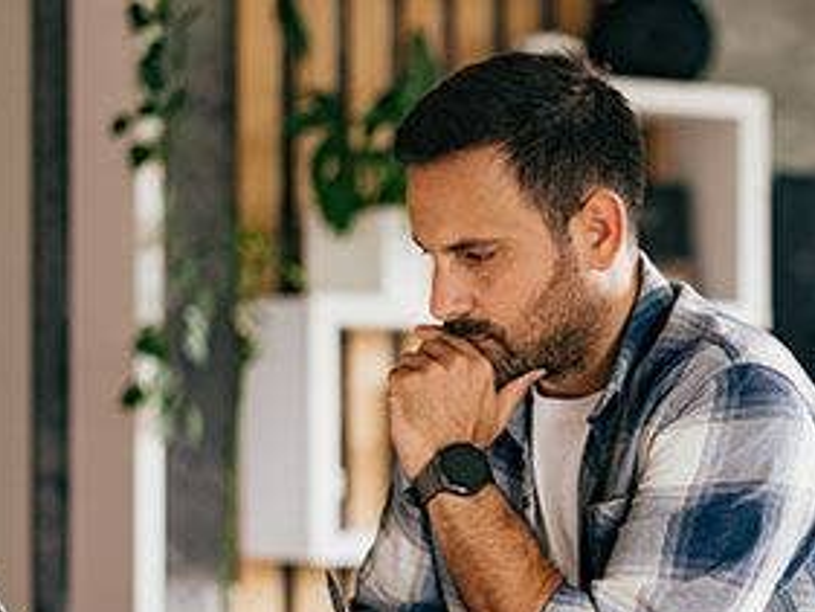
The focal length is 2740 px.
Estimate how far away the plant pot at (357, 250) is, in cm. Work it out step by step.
Edge pixels: (302, 263), (426, 263)
Actual span ~ 22.2 cm
Span in pixels = 426 - 302 = 124 px
Distance from the camera = focal length * actual span / span in pixels = 2740 * 22.2 / 124 = 490.5 cm
